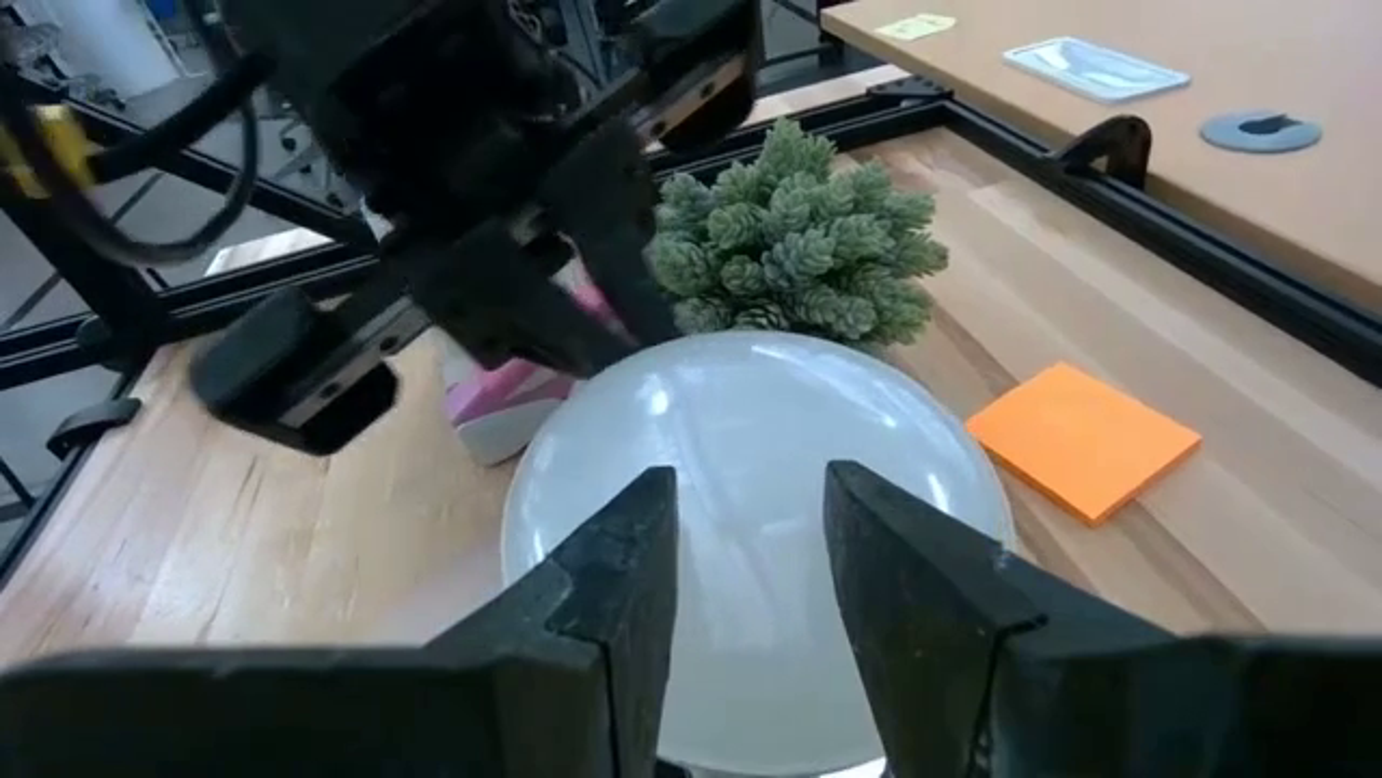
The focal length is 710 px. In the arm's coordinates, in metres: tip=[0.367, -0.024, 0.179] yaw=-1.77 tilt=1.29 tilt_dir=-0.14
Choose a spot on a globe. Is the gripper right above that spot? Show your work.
Globe: pixel (746, 465)
Going straight down, the gripper lands at: (780, 605)
Gap right in the picture ≈ -0.003 m
Gap up in the picture ≈ 0.027 m
Picture right, in the arm's axes = (cos(yaw), sin(yaw)) = (cos(-1.77), sin(-1.77)) = (-0.198, -0.980)
Picture up, in the arm's axes = (-sin(yaw), cos(yaw)) = (0.980, -0.198)
Move = gap right × picture right + gap up × picture up = -0.003 × (-0.198, -0.980) + 0.027 × (0.980, -0.198) = (0.027, -0.002) m
Goal = tip + move = (0.367, -0.024) + (0.027, -0.002) = (0.394, -0.026) m
Length of the move = √(0.027² + (-0.002)²) = 0.027 m
Lined up (within 0.02 m)? 0.027 ≥ 0.02, so no
